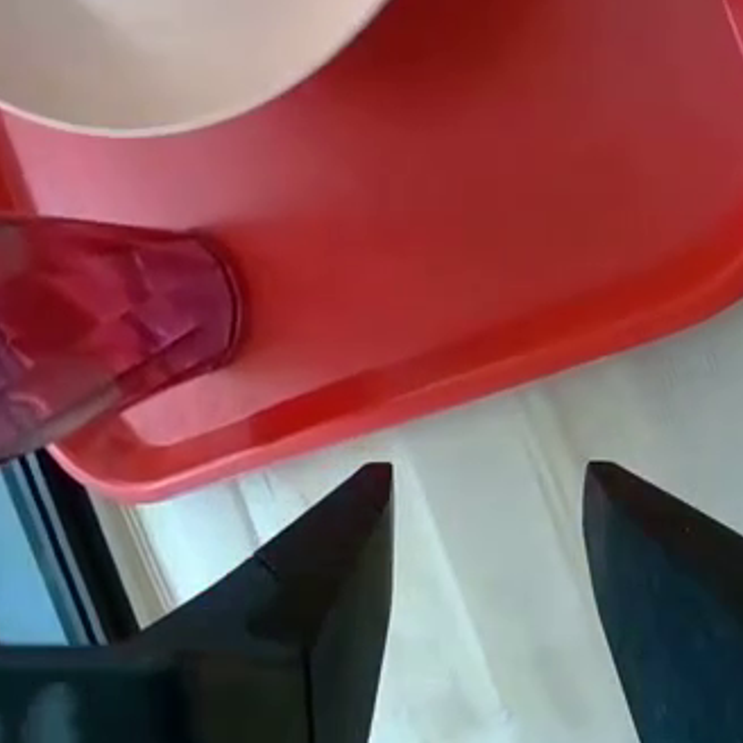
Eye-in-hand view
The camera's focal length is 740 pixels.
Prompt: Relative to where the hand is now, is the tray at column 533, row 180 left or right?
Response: Right

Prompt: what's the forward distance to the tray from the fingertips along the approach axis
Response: 6.4 in

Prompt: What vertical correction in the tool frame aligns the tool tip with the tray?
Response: 1.2 in up

